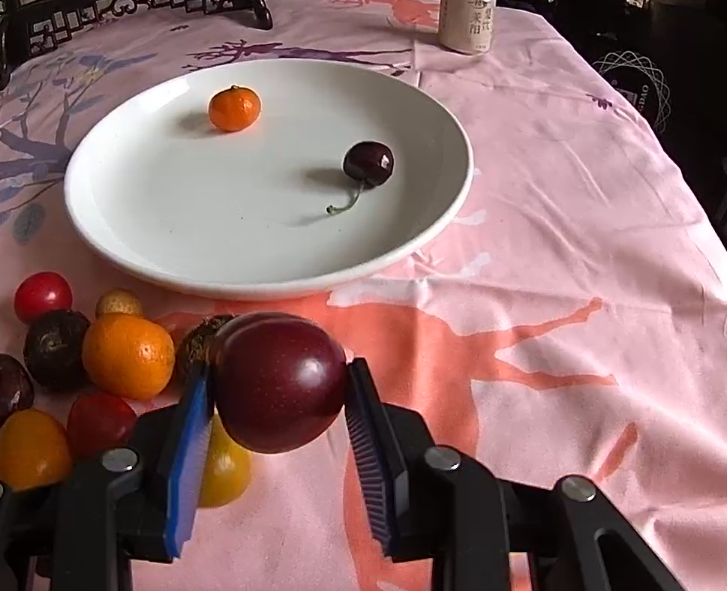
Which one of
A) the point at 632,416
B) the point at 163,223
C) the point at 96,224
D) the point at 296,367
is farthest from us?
the point at 163,223

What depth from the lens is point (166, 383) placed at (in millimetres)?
180

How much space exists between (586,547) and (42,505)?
0.292 feet

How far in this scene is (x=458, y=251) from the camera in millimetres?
255

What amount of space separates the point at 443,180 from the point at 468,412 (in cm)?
13.5

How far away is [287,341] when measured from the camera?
0.370 feet

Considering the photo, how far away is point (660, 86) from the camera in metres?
1.01

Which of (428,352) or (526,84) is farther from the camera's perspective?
(526,84)

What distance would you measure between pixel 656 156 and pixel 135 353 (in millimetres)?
417

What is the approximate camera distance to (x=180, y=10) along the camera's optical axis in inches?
22.35

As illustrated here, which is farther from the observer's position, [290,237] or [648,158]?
[648,158]

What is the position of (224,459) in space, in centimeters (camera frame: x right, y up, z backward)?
(-4.5, -5.7, -14.6)

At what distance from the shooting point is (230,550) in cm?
14.9

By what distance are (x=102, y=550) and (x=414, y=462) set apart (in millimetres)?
55

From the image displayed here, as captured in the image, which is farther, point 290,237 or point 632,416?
point 290,237

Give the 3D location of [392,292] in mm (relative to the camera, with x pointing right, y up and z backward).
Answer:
(15, 2, -233)

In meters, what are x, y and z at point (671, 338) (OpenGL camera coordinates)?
(0.177, -0.028, -0.219)

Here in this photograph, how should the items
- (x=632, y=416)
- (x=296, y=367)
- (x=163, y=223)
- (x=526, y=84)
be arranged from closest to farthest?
(x=296, y=367) → (x=632, y=416) → (x=163, y=223) → (x=526, y=84)

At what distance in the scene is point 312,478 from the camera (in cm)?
17.2

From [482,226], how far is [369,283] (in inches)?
3.31

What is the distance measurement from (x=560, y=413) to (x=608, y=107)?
1.119 feet

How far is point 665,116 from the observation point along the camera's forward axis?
106.3 centimetres

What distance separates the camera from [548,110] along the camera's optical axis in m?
0.38
